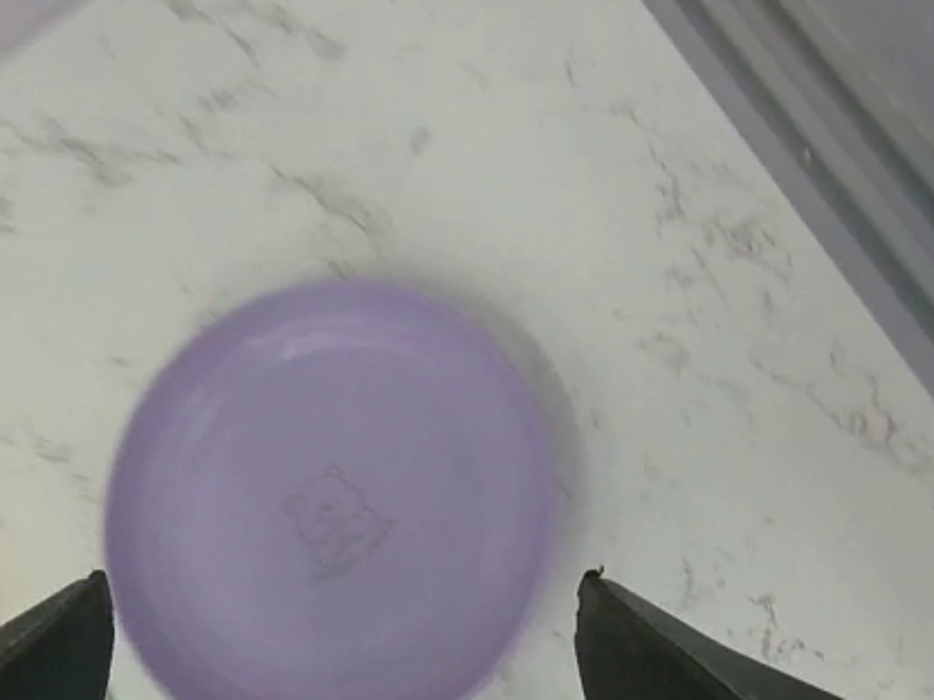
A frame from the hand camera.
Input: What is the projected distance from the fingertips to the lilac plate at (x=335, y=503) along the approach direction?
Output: 16.0 centimetres.
